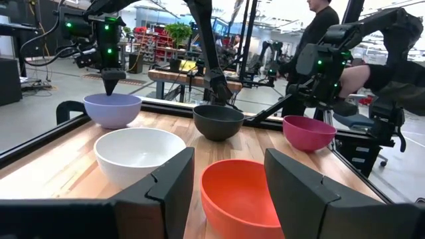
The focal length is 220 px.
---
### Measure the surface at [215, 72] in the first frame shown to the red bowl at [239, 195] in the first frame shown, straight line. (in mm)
440

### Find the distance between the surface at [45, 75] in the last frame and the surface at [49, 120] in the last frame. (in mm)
2406

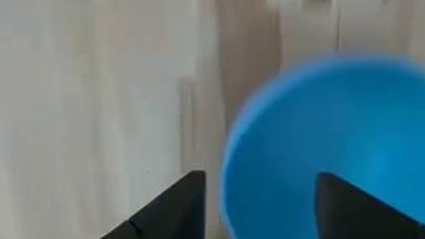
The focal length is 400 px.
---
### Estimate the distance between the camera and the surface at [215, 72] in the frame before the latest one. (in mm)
704

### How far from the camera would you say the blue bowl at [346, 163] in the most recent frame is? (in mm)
287

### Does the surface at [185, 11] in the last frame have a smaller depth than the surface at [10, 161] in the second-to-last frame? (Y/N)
Y

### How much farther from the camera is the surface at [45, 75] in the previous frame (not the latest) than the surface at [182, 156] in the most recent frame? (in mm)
4024

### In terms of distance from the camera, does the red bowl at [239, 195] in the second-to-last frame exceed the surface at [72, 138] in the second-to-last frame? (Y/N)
N

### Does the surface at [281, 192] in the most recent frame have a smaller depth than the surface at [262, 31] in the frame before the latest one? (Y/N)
Y

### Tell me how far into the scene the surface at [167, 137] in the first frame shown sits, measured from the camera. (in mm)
440

